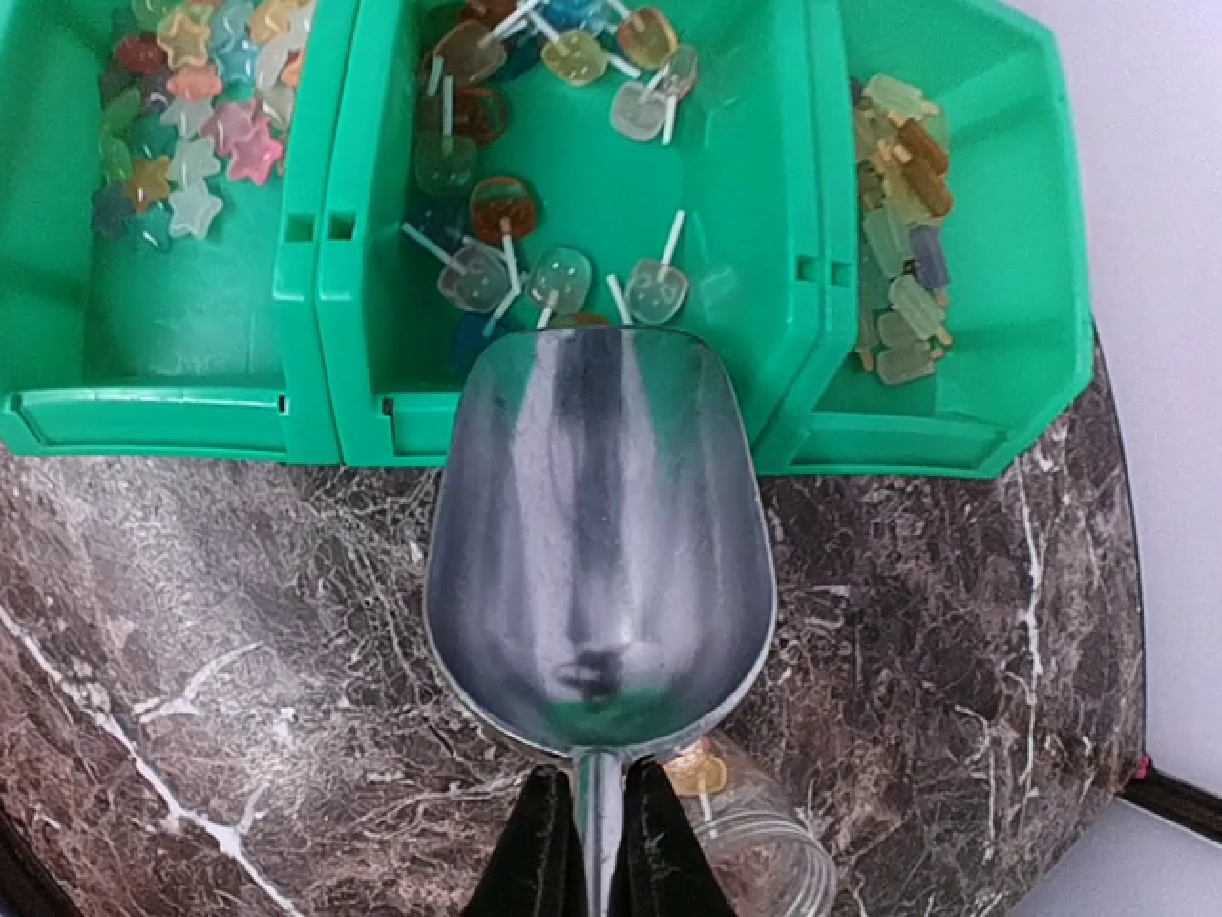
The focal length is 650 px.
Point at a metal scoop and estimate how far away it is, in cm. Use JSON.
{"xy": [600, 593], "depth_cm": 9.4}
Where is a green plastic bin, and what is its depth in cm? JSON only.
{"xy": [184, 352], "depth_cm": 18.9}
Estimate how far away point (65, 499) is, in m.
0.205
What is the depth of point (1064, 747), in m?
0.372
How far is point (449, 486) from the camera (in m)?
0.110
